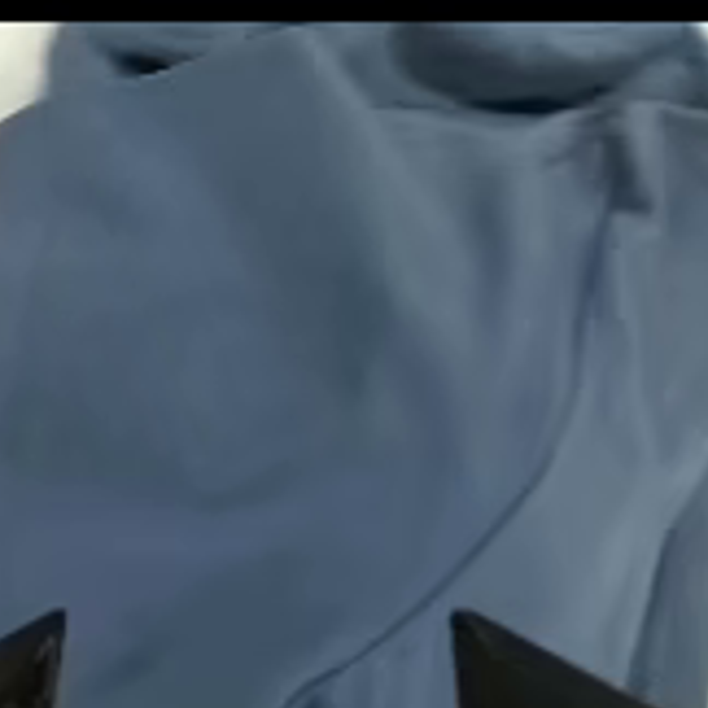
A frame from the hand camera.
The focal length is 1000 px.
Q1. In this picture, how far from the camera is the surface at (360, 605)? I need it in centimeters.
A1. The surface at (360, 605) sits about 28.0 cm away.

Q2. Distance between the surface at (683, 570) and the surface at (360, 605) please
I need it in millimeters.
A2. I get 101 mm.

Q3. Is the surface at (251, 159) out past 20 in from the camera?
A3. No.

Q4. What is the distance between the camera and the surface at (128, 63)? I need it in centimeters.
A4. Looks like 31.3 cm.

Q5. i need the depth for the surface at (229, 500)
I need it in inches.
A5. Around 11.1 in.

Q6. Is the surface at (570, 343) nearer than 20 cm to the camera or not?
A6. No.

